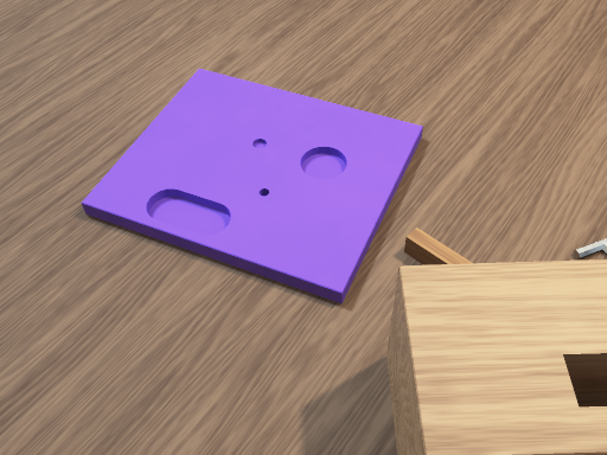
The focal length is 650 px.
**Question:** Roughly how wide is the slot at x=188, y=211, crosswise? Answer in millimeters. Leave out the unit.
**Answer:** 25

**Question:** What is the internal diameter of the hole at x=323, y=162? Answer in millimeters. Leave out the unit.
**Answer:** 28

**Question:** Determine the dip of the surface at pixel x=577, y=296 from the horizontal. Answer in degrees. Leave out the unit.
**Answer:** 0

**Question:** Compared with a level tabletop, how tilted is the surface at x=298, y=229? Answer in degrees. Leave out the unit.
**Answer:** 0

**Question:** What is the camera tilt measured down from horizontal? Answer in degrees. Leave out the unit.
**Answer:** 50

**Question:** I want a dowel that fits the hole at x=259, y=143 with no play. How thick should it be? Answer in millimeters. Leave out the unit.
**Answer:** 9

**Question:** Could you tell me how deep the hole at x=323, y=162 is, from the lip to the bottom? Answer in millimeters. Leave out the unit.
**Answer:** 6

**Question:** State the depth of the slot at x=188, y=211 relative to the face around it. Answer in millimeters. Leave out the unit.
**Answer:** 7

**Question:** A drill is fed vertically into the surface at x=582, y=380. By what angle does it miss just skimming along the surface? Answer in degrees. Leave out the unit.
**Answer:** 0

